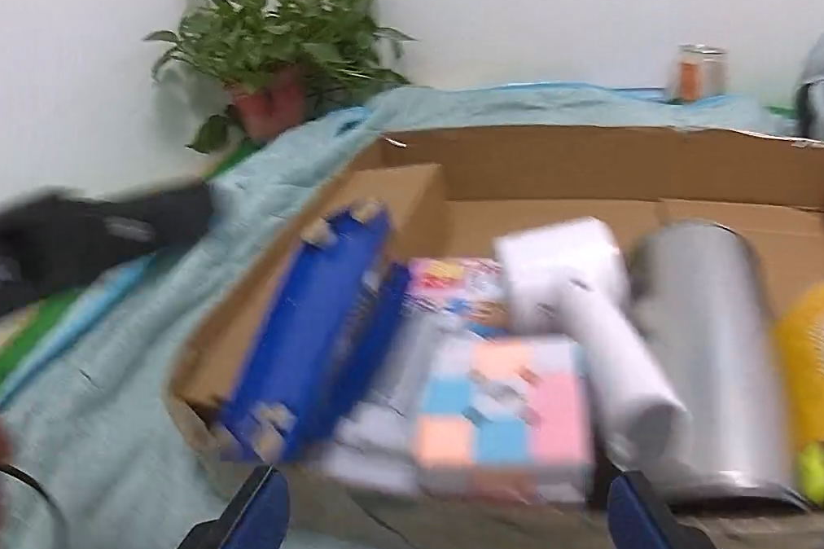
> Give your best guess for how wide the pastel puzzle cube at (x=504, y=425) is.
6.2 centimeters
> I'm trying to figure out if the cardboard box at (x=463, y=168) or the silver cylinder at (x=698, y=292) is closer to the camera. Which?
the silver cylinder
